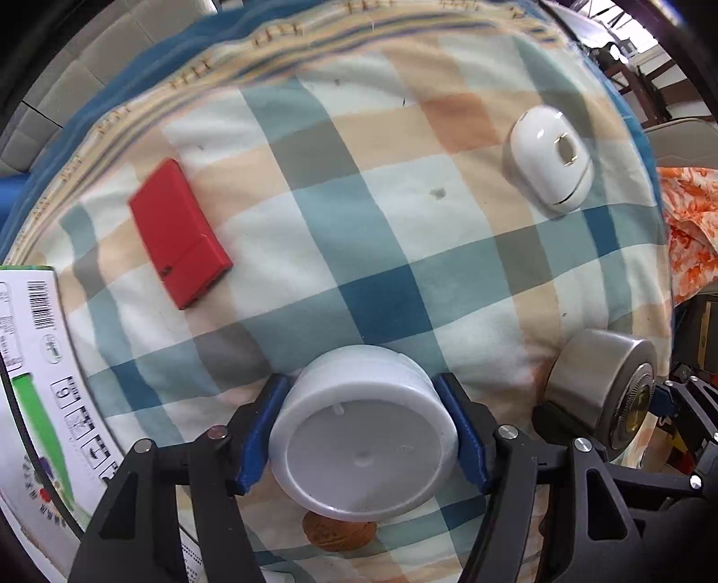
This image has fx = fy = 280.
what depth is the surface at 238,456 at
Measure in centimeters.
It's about 6.2 centimeters away.
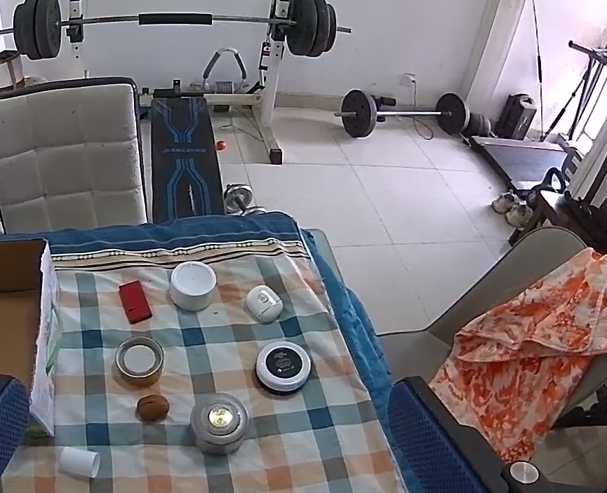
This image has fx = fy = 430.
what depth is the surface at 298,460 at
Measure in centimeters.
It's about 50.0 centimeters away.
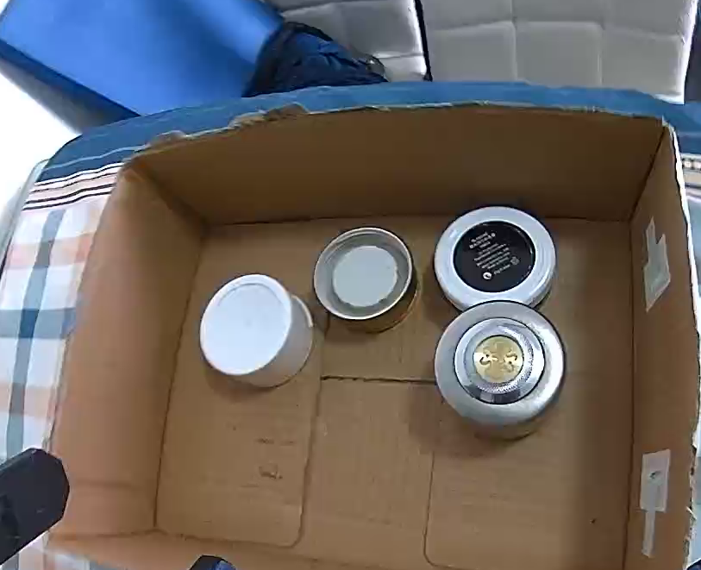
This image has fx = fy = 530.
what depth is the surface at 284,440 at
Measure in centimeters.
It's about 34.1 centimeters away.
